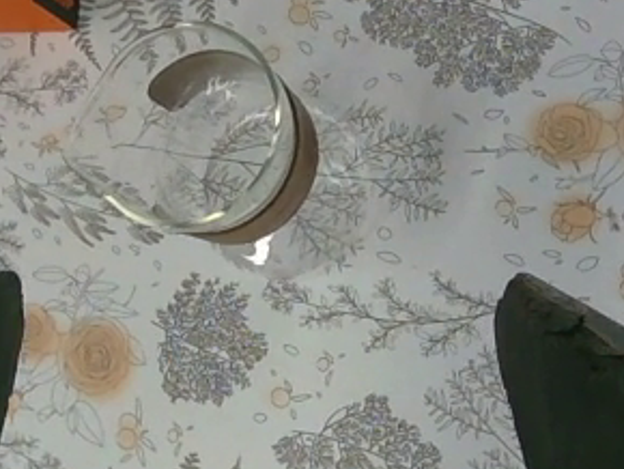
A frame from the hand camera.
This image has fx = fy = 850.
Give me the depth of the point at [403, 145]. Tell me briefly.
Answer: 40.0cm or so.
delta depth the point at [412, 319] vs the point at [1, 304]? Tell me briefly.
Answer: Just about 25.1cm.
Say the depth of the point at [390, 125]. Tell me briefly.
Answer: 40.3cm from the camera.
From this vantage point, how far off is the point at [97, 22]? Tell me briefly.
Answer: Somewhere near 44.8cm.
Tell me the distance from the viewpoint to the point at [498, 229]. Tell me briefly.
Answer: About 38.6cm.
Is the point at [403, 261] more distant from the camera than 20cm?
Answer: Yep
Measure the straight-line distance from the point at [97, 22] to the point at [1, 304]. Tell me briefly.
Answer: ~34.0cm
